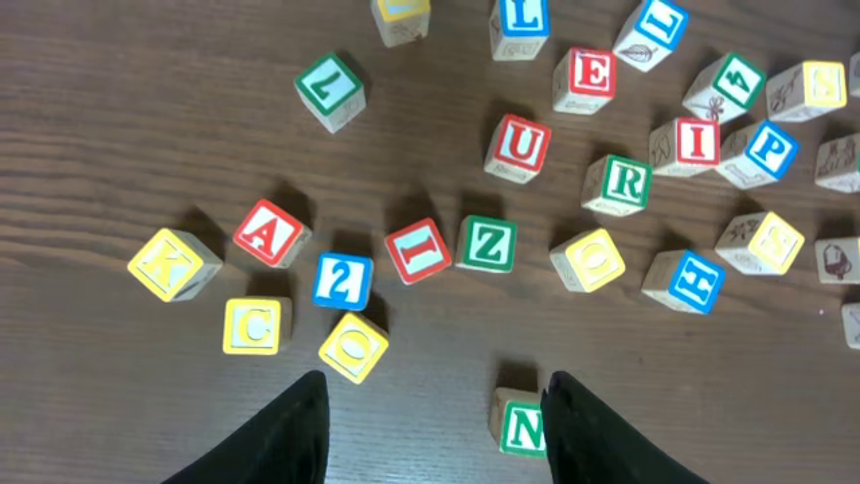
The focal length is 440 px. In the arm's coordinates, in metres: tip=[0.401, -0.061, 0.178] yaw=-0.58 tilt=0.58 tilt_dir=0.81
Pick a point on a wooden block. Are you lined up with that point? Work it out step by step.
Wooden block: at (354, 348)
Where the gripper would land: (397, 327)
Gap right in the image ≈ -0.025 m
Gap up in the image ≈ -0.009 m
Image right, in the arm's axes = (cos(yaw), sin(yaw)) = (cos(-0.58), sin(-0.58)) = (0.836, -0.548)
Image up, in the arm's axes = (-sin(yaw), cos(yaw)) = (0.548, 0.836)
Move = gap right × image right + gap up × image up = -0.025 × (0.836, -0.548) + (-0.009) × (0.548, 0.836) = (-0.026, 0.006) m
Target = tip + move = (0.401, -0.061) + (-0.026, 0.006) = (0.375, -0.055) m
Length of the move = √((-0.026)² + 0.006²) = 0.027 m
Lined up (within 0.02 m)? 0.027 ≥ 0.02, so no
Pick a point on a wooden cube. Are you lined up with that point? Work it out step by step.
Wooden cube: at (583, 78)
Where the gripper would land: (397, 327)
Gap right in the image ≈ 0.112 m
Gap up in the image ≈ 0.154 m
Image right, in the arm's axes = (cos(yaw), sin(yaw)) = (cos(-0.58), sin(-0.58)) = (0.836, -0.548)
Image up, in the arm's axes = (-sin(yaw), cos(yaw)) = (0.548, 0.836)
Move = gap right × image right + gap up × image up = 0.112 × (0.836, -0.548) + 0.154 × (0.548, 0.836) = (0.178, 0.067) m
Target = tip + move = (0.401, -0.061) + (0.178, 0.067) = (0.579, 0.006) m
Length of the move = √(0.178² + 0.067²) = 0.190 m
Lined up (within 0.02 m)? 0.190 ≥ 0.02, so no
